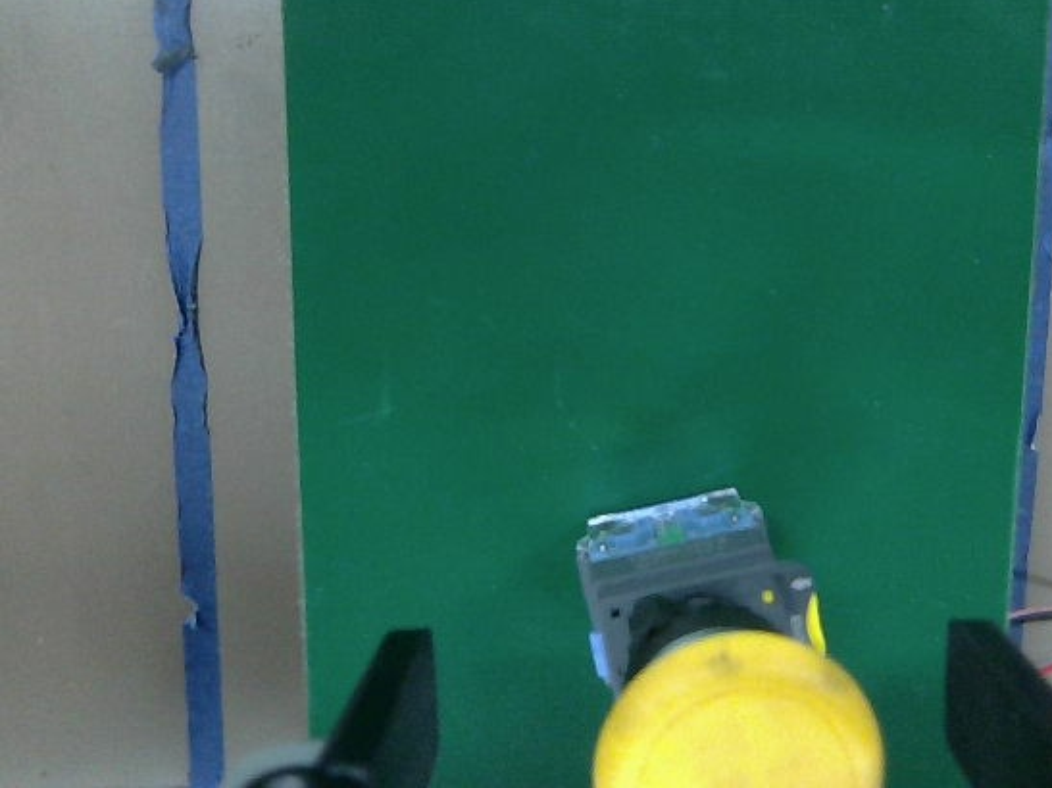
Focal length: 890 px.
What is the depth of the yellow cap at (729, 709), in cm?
14.6
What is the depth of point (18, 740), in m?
0.255
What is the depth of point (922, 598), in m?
0.189
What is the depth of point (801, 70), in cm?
17.5
